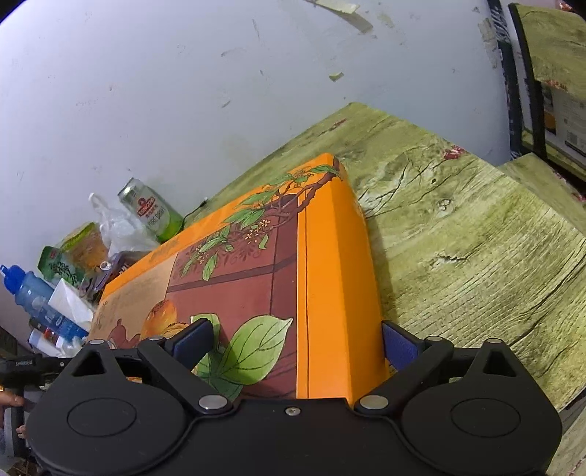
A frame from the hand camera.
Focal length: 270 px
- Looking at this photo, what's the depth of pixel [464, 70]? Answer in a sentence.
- From where the picture was taken, pixel [464, 70] is about 0.466 m away.
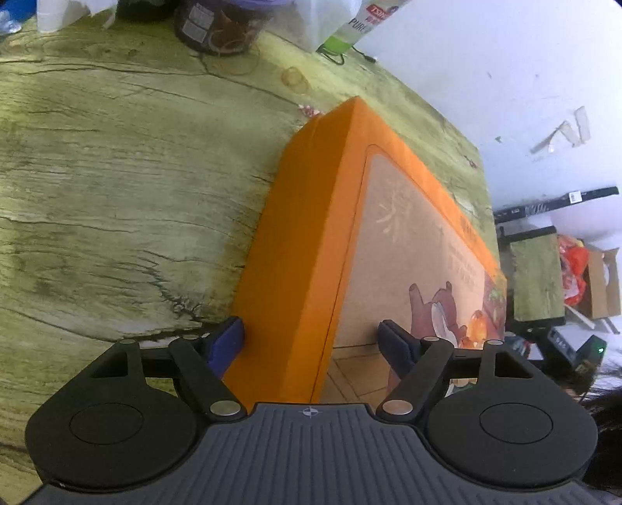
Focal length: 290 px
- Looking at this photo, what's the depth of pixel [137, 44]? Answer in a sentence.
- From where the picture was taken, pixel [137, 44] is about 0.178 m away.
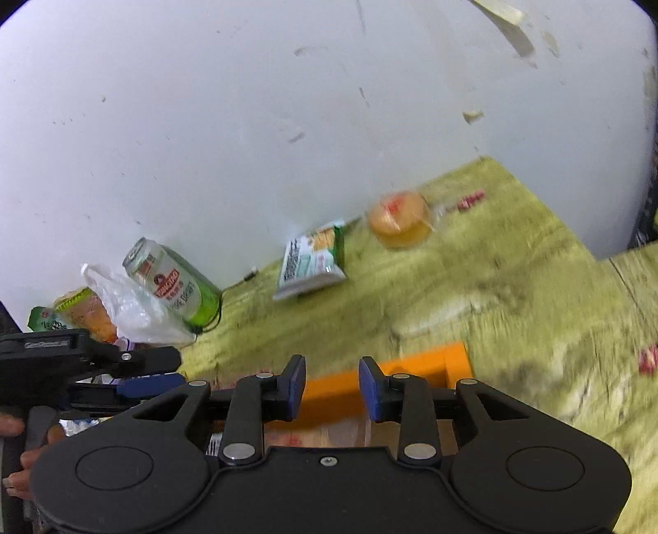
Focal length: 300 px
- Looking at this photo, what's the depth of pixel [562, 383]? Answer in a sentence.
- From where the picture was taken, pixel [562, 383] is about 0.178 m away.
